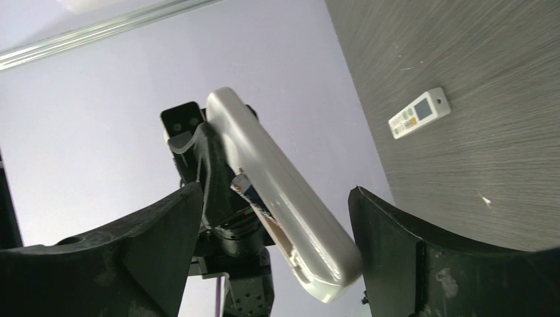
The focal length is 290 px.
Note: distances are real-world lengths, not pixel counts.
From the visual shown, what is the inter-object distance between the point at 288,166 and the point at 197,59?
28.38 inches

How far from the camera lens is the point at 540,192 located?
0.838ft

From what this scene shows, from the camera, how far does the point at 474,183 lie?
34.6 centimetres

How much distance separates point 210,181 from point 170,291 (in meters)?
0.086

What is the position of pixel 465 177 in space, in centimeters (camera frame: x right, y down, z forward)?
(23.3, 2.3, 35.9)

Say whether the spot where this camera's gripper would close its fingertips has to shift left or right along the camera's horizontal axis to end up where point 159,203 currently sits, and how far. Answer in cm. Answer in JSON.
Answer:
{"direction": "left", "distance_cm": 4.5}

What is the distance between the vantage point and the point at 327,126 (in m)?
0.747

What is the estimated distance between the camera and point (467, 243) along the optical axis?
7.5 cm

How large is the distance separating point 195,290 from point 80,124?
0.539 m

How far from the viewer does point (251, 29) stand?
0.766m

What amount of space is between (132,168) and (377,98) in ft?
2.074

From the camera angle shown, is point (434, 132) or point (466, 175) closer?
point (466, 175)

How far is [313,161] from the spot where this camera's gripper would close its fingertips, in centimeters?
60.0

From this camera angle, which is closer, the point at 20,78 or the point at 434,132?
the point at 434,132

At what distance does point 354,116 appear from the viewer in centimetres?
74.5

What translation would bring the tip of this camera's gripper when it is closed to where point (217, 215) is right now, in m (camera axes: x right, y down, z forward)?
(-0.043, 0.024, 0.056)

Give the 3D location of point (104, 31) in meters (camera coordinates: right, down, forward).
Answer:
(-0.483, -0.348, 0.768)

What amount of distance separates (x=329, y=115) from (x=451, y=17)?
1.502ft

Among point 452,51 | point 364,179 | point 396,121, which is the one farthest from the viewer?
point 364,179

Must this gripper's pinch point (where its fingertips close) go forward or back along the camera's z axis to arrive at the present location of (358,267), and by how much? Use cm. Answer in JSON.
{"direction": "back", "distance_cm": 3.6}

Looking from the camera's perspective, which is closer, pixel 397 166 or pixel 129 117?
pixel 397 166

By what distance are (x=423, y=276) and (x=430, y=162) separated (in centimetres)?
40.9

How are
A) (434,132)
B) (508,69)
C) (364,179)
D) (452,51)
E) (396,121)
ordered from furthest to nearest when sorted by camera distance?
(364,179)
(396,121)
(434,132)
(452,51)
(508,69)

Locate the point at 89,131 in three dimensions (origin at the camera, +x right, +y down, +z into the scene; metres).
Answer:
(-0.517, -0.075, 0.761)

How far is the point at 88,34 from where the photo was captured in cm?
76.7

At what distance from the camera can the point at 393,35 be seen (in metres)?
0.420

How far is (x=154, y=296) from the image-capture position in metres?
0.093
